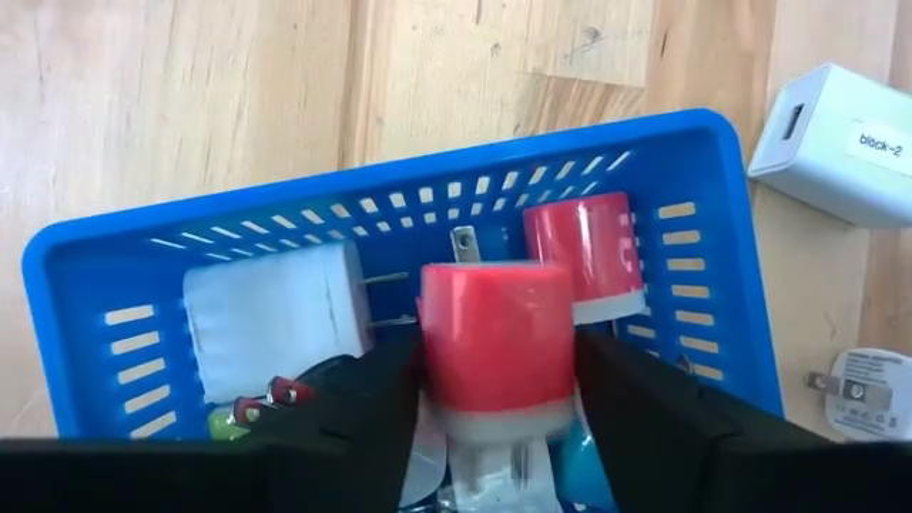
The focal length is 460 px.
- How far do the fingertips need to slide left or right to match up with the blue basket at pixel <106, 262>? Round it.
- left: 9 centimeters
